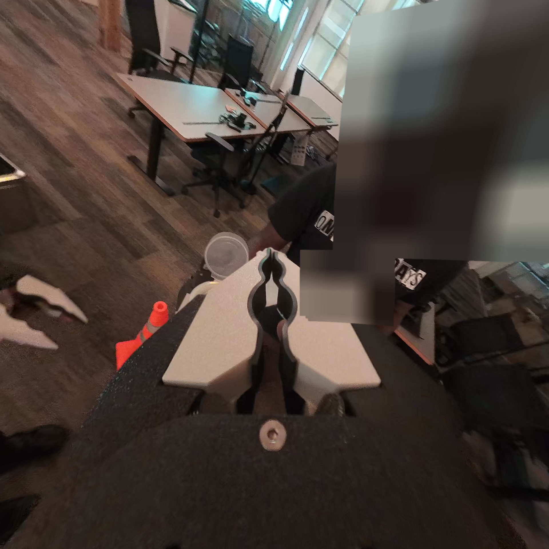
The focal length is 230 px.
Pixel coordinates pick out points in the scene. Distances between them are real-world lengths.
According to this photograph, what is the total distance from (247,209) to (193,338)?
9.101 ft

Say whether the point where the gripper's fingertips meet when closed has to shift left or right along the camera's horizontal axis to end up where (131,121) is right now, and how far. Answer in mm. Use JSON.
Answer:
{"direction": "left", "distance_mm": 1605}

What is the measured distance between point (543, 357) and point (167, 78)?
5.899 m

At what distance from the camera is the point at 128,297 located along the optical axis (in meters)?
1.531

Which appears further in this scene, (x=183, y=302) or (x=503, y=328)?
(x=503, y=328)

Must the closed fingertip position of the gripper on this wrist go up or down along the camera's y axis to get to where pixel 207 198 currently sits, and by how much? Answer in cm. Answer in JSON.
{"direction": "up", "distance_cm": 80.0}

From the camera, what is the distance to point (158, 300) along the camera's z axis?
1.614m

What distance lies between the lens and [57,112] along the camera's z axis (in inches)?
84.00

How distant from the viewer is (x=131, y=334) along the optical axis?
141.8 cm

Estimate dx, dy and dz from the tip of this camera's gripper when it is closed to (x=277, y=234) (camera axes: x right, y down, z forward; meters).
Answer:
(0.009, -0.102, 0.515)

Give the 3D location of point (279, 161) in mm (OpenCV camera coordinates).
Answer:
(84, -1902, 3864)

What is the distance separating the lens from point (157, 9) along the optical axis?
352.7 centimetres

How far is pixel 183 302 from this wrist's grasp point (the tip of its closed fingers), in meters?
0.322

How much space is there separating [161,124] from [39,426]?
2095 mm

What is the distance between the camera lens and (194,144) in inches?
77.76

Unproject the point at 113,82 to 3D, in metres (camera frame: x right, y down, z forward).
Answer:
(-1.982, -2.361, 2.833)

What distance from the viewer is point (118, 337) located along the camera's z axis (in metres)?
1.375

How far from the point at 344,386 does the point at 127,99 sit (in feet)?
12.790

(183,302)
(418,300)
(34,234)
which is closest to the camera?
(183,302)

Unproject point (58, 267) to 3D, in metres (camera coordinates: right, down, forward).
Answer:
(-1.343, -0.044, 1.431)

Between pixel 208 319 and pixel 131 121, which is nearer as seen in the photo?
pixel 208 319

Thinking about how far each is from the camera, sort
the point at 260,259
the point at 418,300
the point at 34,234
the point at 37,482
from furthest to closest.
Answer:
the point at 34,234 > the point at 37,482 > the point at 418,300 > the point at 260,259

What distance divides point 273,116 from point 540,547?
5093mm

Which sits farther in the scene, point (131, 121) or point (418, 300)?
point (131, 121)

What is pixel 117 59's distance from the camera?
3.203m

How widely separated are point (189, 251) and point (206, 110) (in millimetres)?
1349

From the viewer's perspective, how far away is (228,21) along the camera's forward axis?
15.192 ft
